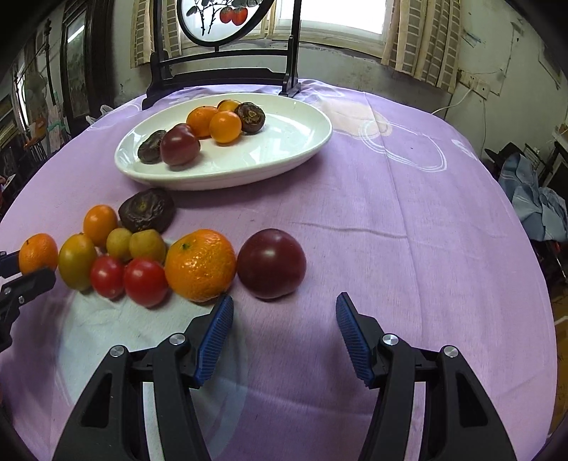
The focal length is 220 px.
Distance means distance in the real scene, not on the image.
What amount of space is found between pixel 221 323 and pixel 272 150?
18.5 cm

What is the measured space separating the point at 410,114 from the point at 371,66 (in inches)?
23.74

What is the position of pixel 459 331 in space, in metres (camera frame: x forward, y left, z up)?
(0.111, -0.127, -0.065)

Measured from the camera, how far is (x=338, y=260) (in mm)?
148

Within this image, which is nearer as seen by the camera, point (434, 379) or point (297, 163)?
point (434, 379)

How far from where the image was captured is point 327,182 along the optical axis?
200 millimetres

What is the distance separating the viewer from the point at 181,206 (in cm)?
16.8

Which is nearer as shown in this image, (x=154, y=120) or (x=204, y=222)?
(x=204, y=222)

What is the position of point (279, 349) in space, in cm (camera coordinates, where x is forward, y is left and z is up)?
(10.9, 0.3, -5.9)

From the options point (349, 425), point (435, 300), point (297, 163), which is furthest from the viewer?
point (297, 163)

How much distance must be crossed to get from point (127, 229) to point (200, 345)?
117 millimetres

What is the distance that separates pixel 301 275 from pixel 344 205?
0.094m

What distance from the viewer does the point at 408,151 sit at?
0.839 feet

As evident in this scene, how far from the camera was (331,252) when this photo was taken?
15.1cm

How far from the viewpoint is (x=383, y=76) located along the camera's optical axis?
2.319ft

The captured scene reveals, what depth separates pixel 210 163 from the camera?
201 millimetres

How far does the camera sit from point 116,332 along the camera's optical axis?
0.331 feet
